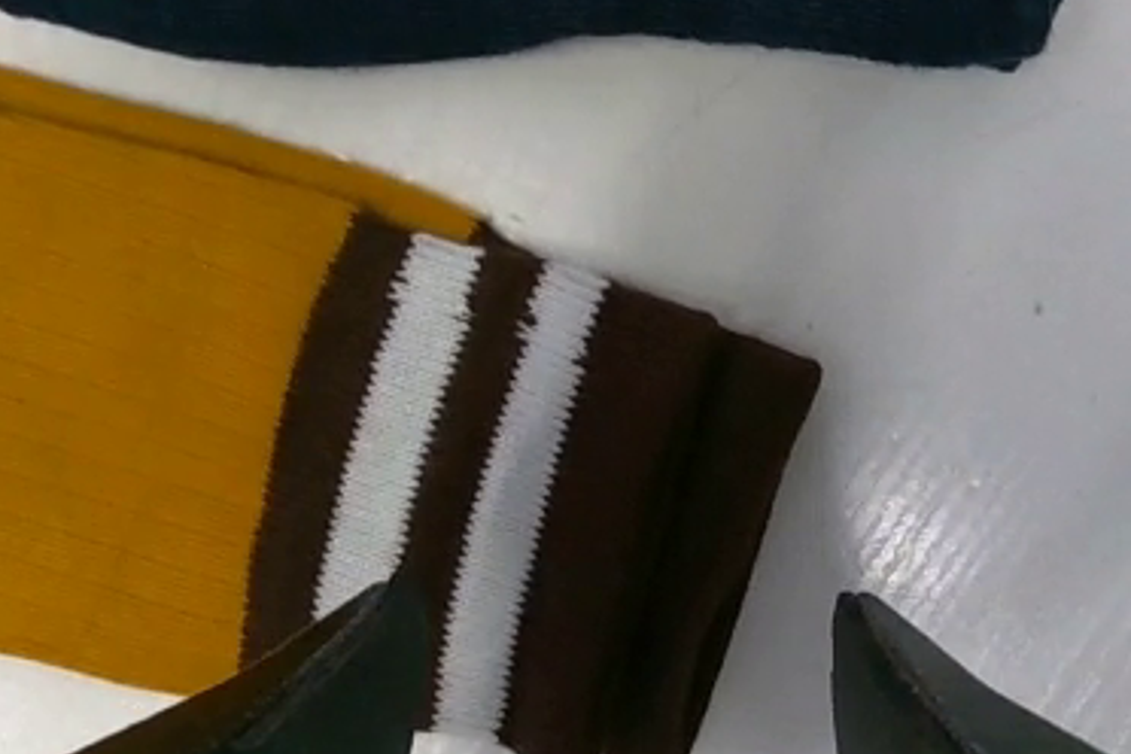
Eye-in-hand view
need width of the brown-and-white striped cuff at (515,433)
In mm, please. ~73 mm
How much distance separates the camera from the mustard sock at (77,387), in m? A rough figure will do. ~0.18 m
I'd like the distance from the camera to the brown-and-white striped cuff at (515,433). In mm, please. ~178 mm
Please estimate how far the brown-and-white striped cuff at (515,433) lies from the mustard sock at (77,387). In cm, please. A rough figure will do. ~7 cm
